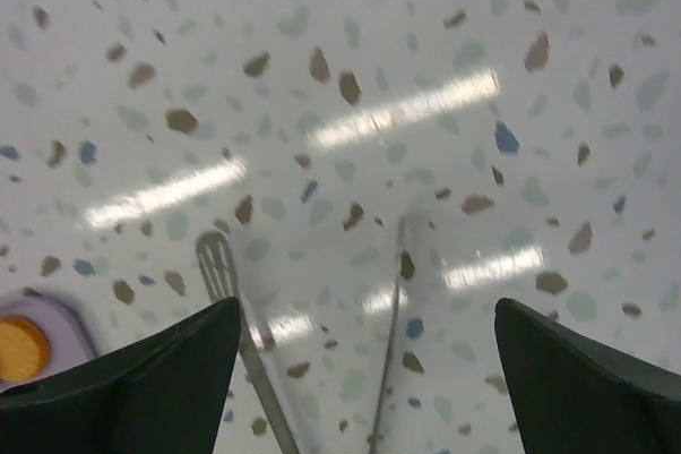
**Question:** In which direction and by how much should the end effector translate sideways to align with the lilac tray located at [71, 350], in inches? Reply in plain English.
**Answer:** Measured left/right from the fingertips, the lilac tray located at [71, 350] sits 8.7in to the left.

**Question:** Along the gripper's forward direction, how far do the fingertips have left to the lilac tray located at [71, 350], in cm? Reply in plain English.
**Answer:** Depth-wise, along the approach, the lilac tray located at [71, 350] lies in front of the fingers by 7.3cm.

